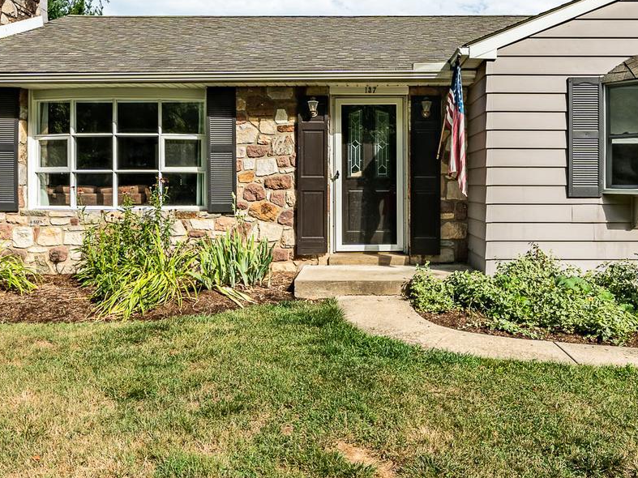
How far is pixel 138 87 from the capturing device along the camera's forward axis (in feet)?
26.0

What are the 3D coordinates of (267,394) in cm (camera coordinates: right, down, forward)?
(-29, 96, 405)

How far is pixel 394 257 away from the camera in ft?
24.9

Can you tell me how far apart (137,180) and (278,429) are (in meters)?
5.62

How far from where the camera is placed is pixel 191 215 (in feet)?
26.2

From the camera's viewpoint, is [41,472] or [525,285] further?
[525,285]

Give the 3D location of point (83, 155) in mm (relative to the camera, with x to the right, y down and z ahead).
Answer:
(-3126, -1234, 8391)

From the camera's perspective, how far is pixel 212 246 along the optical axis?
280 inches

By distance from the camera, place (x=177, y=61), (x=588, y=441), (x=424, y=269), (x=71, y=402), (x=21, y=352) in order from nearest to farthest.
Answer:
(x=588, y=441), (x=71, y=402), (x=21, y=352), (x=424, y=269), (x=177, y=61)

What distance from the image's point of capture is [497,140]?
6.00 meters

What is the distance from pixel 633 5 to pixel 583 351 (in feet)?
12.3

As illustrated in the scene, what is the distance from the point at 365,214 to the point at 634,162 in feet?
11.2

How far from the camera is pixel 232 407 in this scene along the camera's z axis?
390 centimetres

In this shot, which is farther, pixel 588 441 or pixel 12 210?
pixel 12 210

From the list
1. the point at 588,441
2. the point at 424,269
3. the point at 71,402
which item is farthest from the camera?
the point at 424,269

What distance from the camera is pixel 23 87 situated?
311 inches

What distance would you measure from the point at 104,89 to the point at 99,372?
4.63 metres

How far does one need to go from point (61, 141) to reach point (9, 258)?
1.79m

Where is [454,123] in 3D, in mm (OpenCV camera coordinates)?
(1583, -1351, 6380)

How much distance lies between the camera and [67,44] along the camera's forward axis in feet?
29.2

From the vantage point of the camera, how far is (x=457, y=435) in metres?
3.33

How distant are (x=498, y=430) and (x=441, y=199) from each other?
4430 mm

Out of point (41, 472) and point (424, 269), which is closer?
point (41, 472)
